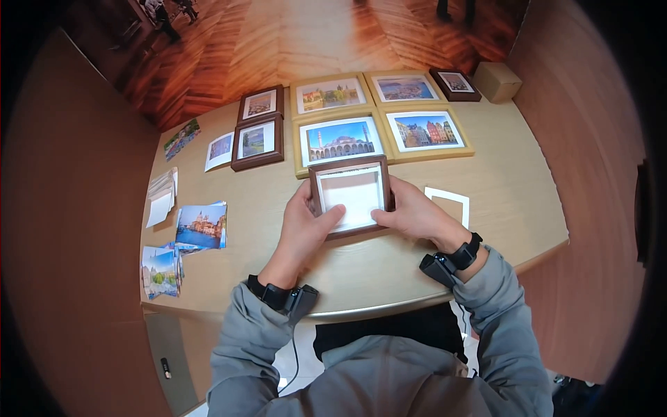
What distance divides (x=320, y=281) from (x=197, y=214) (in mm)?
317

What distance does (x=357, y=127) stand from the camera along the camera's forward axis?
43.8 cm

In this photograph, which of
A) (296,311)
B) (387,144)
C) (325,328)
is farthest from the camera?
(325,328)

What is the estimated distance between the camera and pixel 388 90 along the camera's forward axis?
462mm

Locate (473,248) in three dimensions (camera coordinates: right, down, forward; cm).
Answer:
(21.8, 5.2, 25.7)

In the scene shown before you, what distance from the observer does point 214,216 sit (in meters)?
0.423

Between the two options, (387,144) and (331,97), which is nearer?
(387,144)

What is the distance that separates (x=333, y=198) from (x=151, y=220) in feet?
1.598

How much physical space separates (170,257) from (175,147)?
13.35 inches

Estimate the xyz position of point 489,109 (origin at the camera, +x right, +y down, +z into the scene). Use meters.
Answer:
(0.465, -0.292, 0.421)

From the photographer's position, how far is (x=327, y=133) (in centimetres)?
44.1

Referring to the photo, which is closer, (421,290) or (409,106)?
(421,290)

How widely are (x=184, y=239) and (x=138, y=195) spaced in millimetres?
259

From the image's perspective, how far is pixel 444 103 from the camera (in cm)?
42.2

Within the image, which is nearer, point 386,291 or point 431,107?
point 386,291

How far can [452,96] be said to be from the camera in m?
0.421

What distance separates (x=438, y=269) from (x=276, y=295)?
252 mm

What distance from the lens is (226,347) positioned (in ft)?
0.906

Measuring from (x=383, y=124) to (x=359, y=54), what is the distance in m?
0.214

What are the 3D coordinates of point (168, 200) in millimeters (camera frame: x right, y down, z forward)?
(-401, -32, 439)

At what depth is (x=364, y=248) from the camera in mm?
369

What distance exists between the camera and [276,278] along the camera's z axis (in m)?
0.300

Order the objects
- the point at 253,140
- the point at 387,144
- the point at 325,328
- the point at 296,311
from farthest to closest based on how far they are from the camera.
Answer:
the point at 325,328 > the point at 253,140 > the point at 387,144 > the point at 296,311
